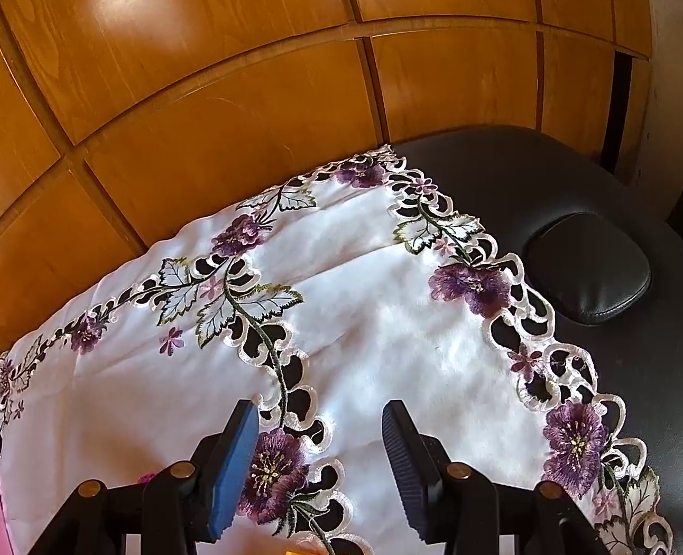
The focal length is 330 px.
[request] How much deeper does the spot at pixel (540, 140) sit in the image than the spot at pixel (210, 277)?
(a) 0.03m
(b) 0.14m
(c) 0.05m
(d) 0.08m
[reply] d
[request] Tell me if the spot at pixel (44, 333) is beyond 0.7m from the camera.
(a) Yes
(b) No
[reply] b
[request] What's the distance between the spot at pixel (44, 333) and the spot at pixel (127, 516)?
(a) 0.43m
(b) 0.25m
(c) 0.75m
[reply] a
[request] How far apart are the spot at pixel (225, 144) and the spot at pixel (458, 279) in real space, point to point?
(a) 0.10m
(b) 0.17m
(c) 0.56m
(d) 0.31m
[reply] d
[request] Estimate the real-world distance between the spot at pixel (540, 140) and the spot at pixel (70, 477).
(a) 0.42m
(b) 0.66m
[reply] b
[request] Identify whichever of the spot at pixel (70, 477) and the spot at pixel (127, 516) lies farther from the camera.
(a) the spot at pixel (70, 477)
(b) the spot at pixel (127, 516)
[reply] a
[request] Need depth of the spot at pixel (225, 144) from the camera.
(a) 0.36m
(b) 0.17m
(c) 0.25m
[reply] a
[request] distance camera the spot at pixel (458, 279)
(a) 0.53m
(b) 0.81m
(c) 0.23m
(d) 0.35m
[reply] c
